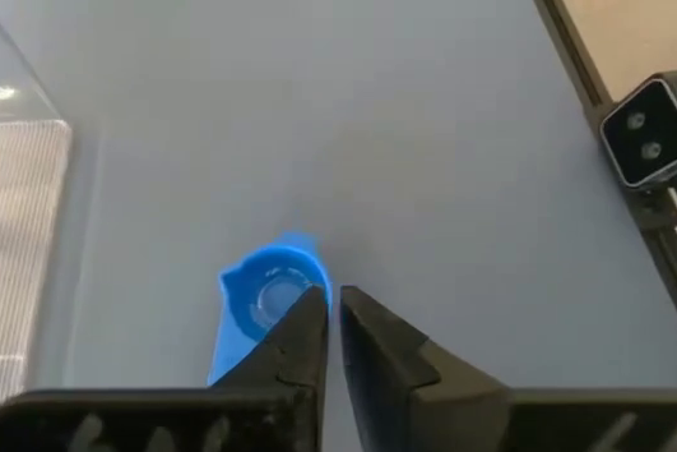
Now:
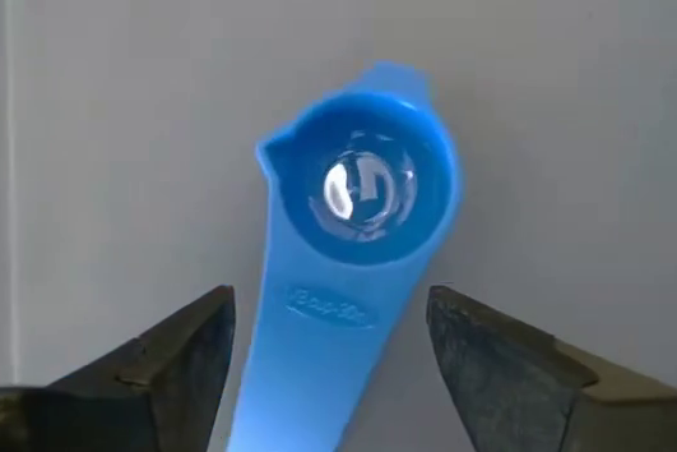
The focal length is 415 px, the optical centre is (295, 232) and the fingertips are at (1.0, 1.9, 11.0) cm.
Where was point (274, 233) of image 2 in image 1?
[224, 327]
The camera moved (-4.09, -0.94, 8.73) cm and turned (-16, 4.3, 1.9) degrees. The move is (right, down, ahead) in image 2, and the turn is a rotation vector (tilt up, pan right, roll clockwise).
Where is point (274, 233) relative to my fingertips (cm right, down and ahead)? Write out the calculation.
Same point in image 1: (224, 327)
Lens distortion: small
Without the rotation = (224, 327) rotated by (16, -4.3, -1.9) degrees = (195, 213)
Disparity in x = 195 - 274 = -79 px
Pixels from centre = 195 - 295 = -100 px
Depth = (focal length * move right - pixels from centre * move ahead) / disparity = (415 * (-4.09) - (-100) * 8.73) / (-79) = (-1697.35 - (-873)) / (-79) = -824.35 / (-79) = 10.4 cm
Right of the camera = (x - centre x) * depth / focal length = (274 - 295) * 10.4 / 415 = -0.5 cm
Down from the camera = (y - centre y) * depth / focal length = (233 - 232) * 10.4 / 415 = 0.0 cm
Offset = (right, down, depth) - fingertips = (-0.5, 0.0, 10.4) - (1.0, 1.9, 11.0) = (-1.5, -1.9, -0.6) cm
If I closed now, would that point be between the fingertips? no
